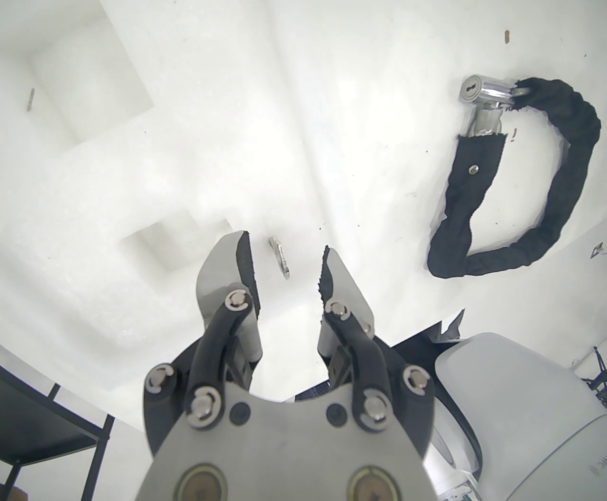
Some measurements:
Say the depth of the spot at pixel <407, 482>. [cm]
4.7 centimeters
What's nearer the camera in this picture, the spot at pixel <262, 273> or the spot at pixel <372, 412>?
the spot at pixel <372, 412>
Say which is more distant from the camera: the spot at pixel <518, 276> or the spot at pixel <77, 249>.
the spot at pixel <518, 276>
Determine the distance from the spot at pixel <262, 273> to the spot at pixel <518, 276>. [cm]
37.0 centimeters
